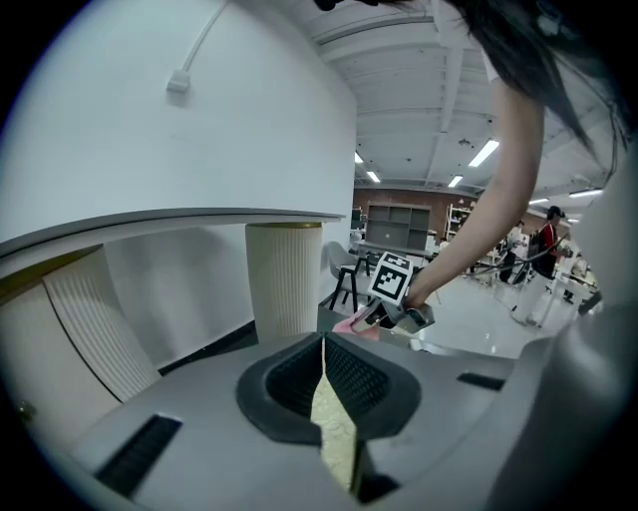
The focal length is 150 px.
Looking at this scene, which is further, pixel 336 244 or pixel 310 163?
pixel 336 244

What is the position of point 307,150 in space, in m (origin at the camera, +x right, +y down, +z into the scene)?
(-0.097, -0.828, 1.025)

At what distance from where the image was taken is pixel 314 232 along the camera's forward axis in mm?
482

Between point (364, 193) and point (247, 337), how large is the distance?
6.055 metres

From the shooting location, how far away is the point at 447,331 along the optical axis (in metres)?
1.221

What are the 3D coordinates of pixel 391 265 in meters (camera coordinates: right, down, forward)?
(0.131, 0.018, 0.259)

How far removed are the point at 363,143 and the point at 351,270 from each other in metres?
3.335

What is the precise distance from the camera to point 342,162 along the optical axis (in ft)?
5.002

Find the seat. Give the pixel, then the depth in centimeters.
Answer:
(345,261), 160.8 centimeters

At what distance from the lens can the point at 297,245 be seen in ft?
1.478

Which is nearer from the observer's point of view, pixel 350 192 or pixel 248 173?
pixel 248 173

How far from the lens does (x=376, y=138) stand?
2632 mm

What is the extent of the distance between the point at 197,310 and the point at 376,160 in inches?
193.03

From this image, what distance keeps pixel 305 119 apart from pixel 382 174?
4.826 meters

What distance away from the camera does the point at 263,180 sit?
2.582 feet

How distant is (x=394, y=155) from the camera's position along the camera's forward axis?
3.197 m

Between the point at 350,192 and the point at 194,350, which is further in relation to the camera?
the point at 350,192

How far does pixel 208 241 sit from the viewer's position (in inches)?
23.85
